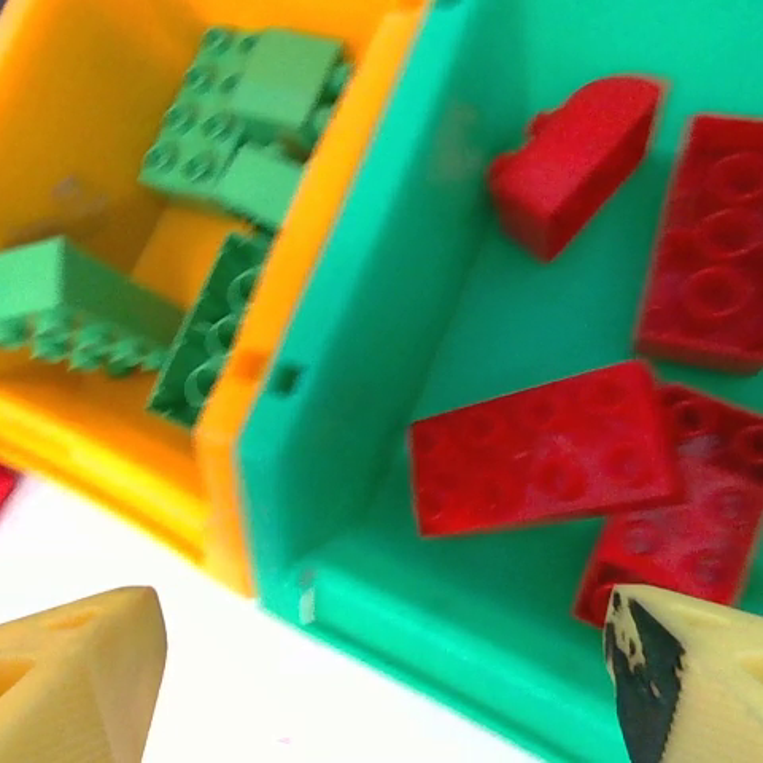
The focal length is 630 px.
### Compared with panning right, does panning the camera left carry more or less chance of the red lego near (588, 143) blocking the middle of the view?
less

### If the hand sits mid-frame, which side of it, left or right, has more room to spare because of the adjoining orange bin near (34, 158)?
right

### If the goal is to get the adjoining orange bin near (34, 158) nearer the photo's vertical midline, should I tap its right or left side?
left

